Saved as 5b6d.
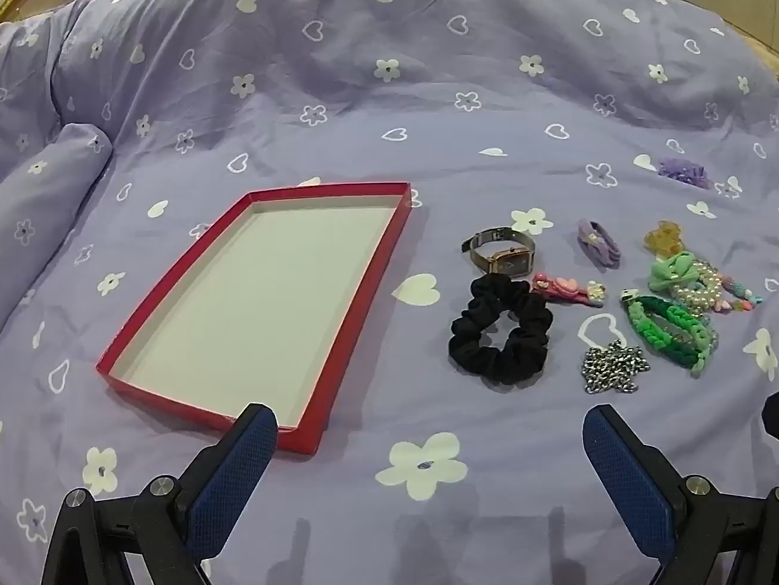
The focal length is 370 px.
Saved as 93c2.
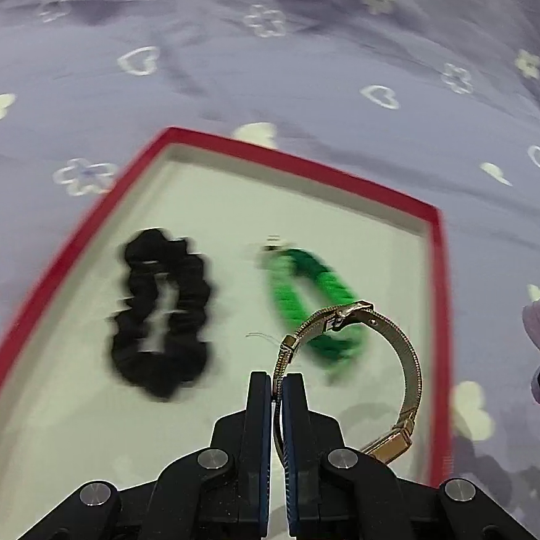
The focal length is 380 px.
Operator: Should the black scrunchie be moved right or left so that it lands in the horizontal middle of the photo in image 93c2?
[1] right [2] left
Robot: 1
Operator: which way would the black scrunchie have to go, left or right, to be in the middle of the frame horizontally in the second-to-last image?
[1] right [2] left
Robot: 2
